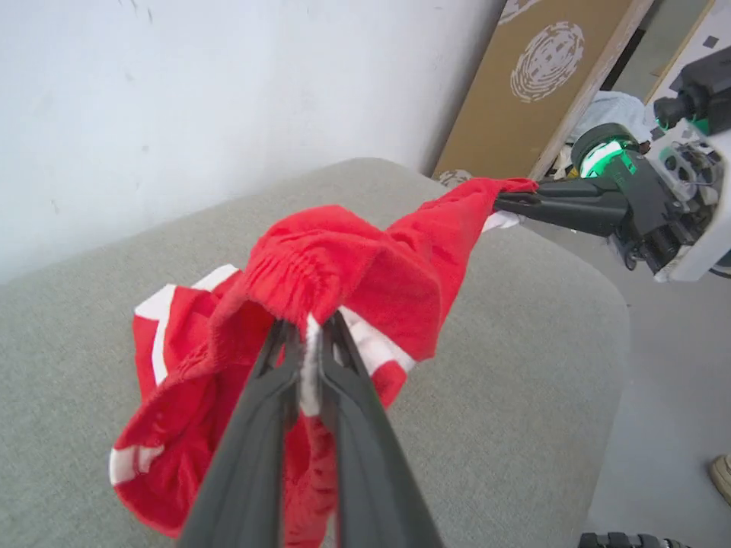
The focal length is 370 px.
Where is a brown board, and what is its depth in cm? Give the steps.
Position in the image: (538, 77)
Opposite edges: (486, 53), (581, 113)
Apparent size = √((581 - 486)² + (113 - 53)²) = 112 px
Physical size ≈ 27.3 cm
Depth = focal length · physical size / apparent size = 370 · 27.3 / 112 = 90.2 cm
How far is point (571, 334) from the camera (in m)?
0.399
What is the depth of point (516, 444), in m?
0.299
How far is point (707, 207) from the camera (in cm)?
21.6
